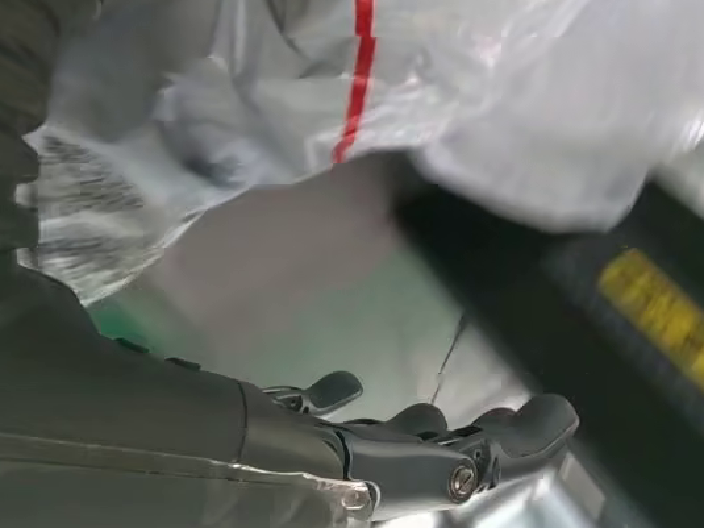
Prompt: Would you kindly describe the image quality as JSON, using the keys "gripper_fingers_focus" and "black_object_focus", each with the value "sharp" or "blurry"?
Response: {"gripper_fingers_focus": "sharp", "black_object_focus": "blurry"}

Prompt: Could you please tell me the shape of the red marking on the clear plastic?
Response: A thin, slightly bent stripe

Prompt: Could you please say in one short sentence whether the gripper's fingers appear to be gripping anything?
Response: The gripper's fingers do not appear to be gripping anything.

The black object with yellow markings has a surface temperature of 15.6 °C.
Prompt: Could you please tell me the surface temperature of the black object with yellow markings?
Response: 15.6 °C

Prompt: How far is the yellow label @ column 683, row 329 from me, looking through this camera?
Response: Around 25.3 cm.

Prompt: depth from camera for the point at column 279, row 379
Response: Around 48.3 cm.

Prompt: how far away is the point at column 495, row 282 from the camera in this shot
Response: Around 30.8 cm.

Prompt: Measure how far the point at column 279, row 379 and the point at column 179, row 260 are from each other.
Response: Around 19.3 cm.

